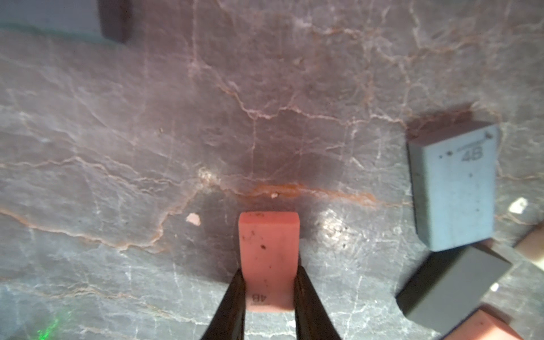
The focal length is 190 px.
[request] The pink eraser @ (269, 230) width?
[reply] 2.4 cm
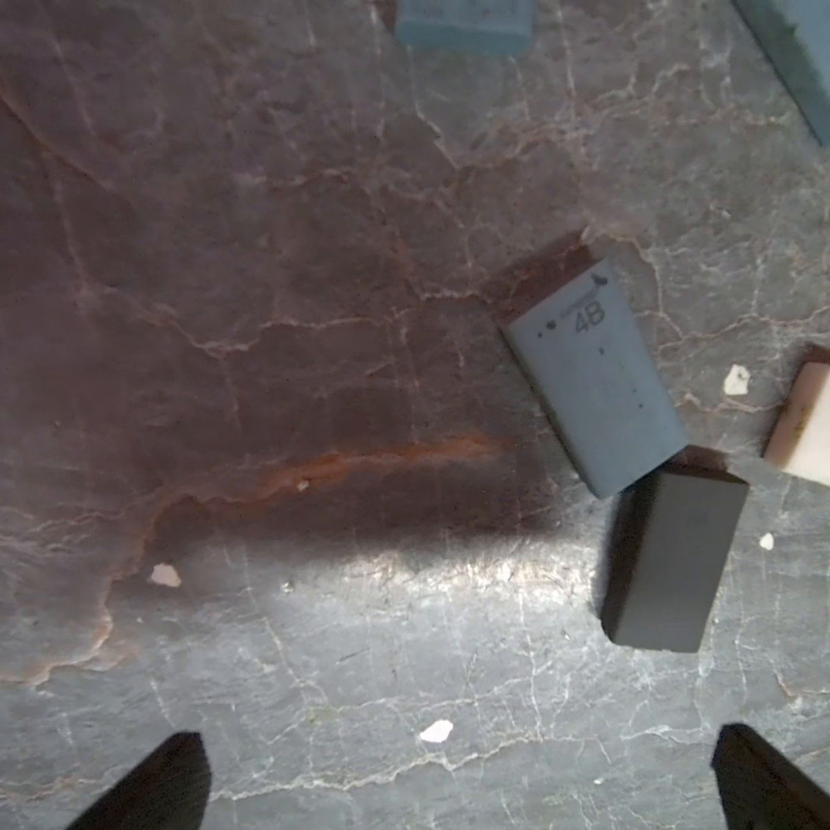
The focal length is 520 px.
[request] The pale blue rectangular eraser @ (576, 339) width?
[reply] 2.5 cm
